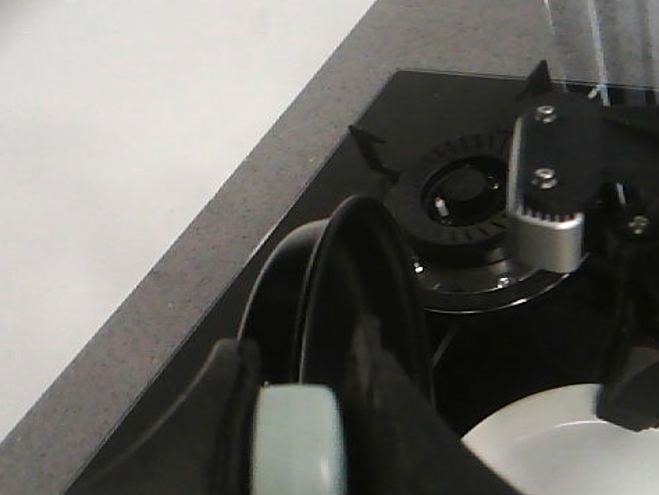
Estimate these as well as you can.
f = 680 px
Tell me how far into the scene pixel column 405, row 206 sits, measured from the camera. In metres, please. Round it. 0.50 metres
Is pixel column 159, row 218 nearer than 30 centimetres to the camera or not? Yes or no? no
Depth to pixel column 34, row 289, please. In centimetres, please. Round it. 55 centimetres
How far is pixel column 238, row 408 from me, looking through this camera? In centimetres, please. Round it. 10 centimetres
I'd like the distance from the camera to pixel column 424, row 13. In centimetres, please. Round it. 74 centimetres
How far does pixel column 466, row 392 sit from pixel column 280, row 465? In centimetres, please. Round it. 35 centimetres
